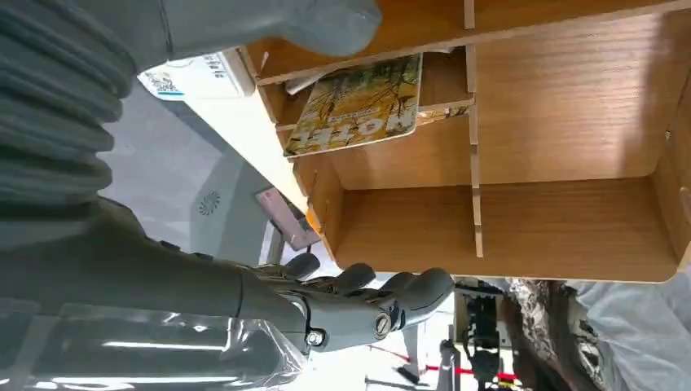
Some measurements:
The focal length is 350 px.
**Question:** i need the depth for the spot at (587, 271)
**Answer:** Approx. 19.2 centimeters

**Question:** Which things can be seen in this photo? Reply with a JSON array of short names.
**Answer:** ["robot hand", "wooden shelf unit", "yellow printed book or magazine", "white box with printed label", "clear plastic covering", "grey fabric or sheeting"]

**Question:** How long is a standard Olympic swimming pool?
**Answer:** A standard Olympic swimming pool is 50 metres long.

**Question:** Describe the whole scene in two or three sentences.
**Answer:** A dark grey robot hand reaches in from the left beside a wooden unit with open compartments. One compartment holds a flat item with a yellow printed cover, while most of the others look empty. Behind it is a cluttered room with a grey floor, equipment and pale grey sheeting.

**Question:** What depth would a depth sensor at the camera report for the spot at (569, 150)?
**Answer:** Approx. 20.5 centimeters

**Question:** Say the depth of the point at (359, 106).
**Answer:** Approx. 14.8 centimeters

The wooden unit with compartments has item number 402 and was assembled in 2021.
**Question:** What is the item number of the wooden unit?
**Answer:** 402

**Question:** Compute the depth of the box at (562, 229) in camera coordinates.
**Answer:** Approx. 20.6 centimeters

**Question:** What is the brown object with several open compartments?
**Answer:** A wooden shelf unit

